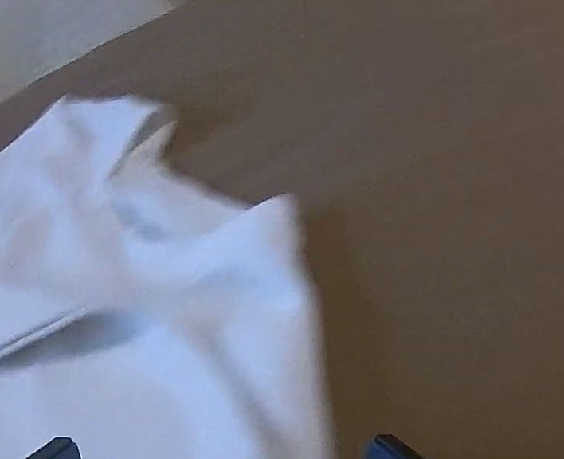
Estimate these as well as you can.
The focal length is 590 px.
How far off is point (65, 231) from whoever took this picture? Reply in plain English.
The camera is separated from point (65, 231) by 35.0 centimeters.
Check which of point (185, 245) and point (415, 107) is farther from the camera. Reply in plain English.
Of point (185, 245) and point (415, 107), the camera is farther from point (415, 107).
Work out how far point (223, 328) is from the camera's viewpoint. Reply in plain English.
Point (223, 328) appears at a camera distance of 23.7 centimeters.
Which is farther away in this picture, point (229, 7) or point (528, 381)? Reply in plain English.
Of point (229, 7) and point (528, 381), the more distant from the viewpoint is point (229, 7).
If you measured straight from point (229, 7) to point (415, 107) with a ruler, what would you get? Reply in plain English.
distance from point (229, 7) to point (415, 107) is roughly 41.1 centimeters
